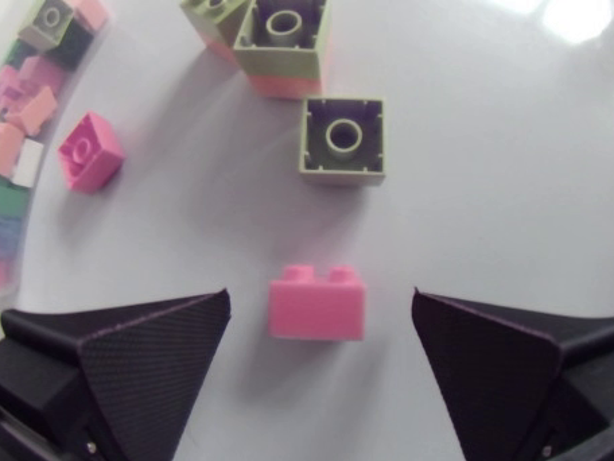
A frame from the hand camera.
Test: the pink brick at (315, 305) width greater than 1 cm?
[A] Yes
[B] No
[A]

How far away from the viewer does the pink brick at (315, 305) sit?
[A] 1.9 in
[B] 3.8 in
[B]

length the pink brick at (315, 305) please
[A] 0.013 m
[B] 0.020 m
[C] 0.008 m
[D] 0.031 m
[D]

